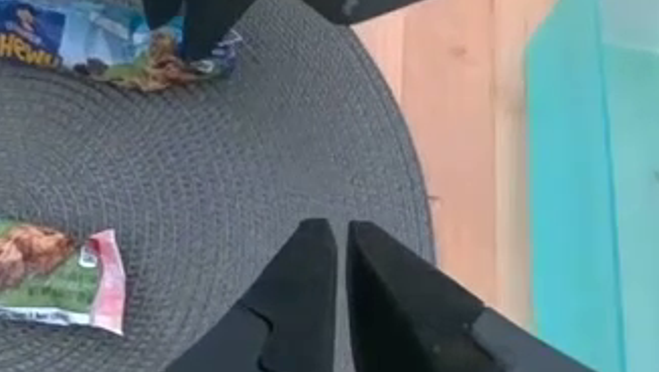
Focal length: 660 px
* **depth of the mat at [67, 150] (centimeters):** 26.6
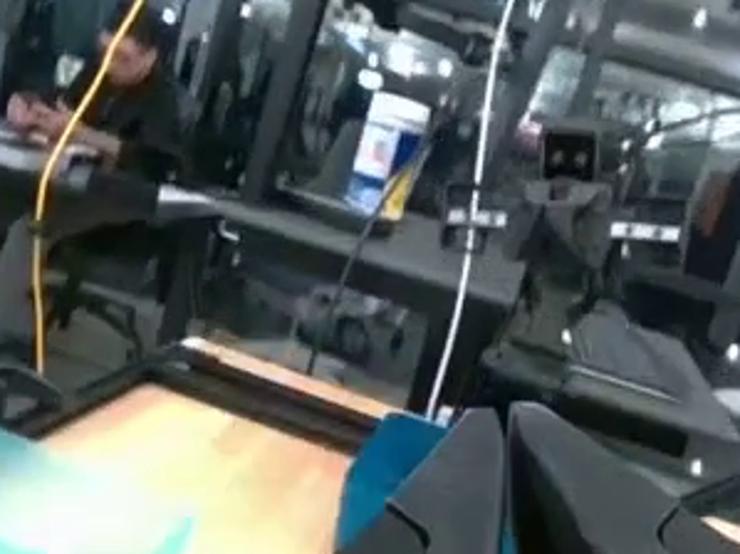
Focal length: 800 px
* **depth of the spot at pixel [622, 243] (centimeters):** 58.9
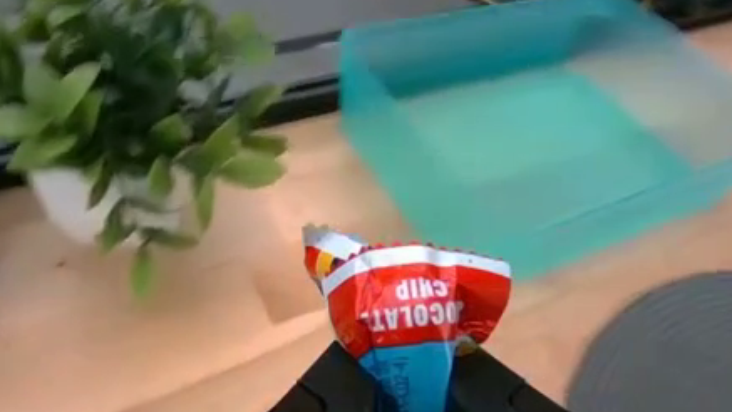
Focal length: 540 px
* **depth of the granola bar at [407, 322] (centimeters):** 7.5
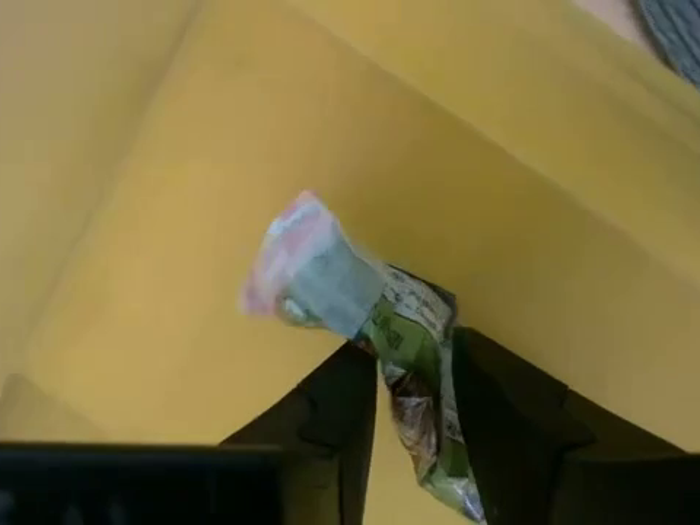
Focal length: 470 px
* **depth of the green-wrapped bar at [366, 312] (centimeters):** 9.4
